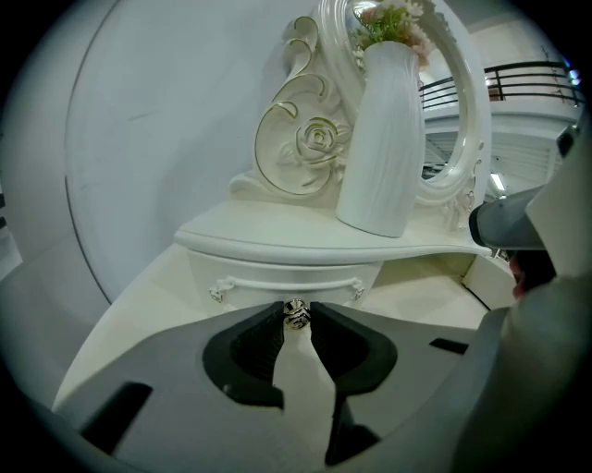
In three-dimensional space, how far apart are pixel x=293, y=119 and the little metal knob @ x=297, y=316? No need to be exact. I get 23 centimetres.
Where along the depth axis is pixel x=317, y=112, counting from the camera? No need to be exact. About 16 centimetres.
How far do you reckon the tall ribbed white vase @ x=381, y=139 is from pixel x=302, y=248? No need to be exact. Somewhere around 13 centimetres.
Find the distance between the little metal knob @ x=297, y=316 and the camera. No need to be exact. Close to 10 centimetres.
Find the real distance, not the image one, between the small drawer @ x=259, y=274 and pixel x=191, y=245. No need to be exact. The distance is about 6 centimetres.
What's the camera's distance to the small drawer @ x=259, y=274? No need to be exact. Estimated at 10 centimetres.
From the camera's point of view, which is nearer: pixel x=248, y=122 or the tall ribbed white vase @ x=381, y=139? Closer: the tall ribbed white vase @ x=381, y=139
20 centimetres: is pixel x=302, y=248 farther than that from the camera? No.
